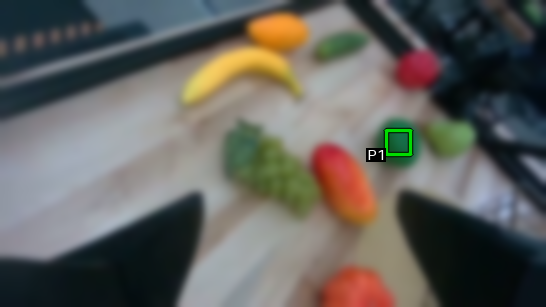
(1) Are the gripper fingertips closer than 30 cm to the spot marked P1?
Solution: No.
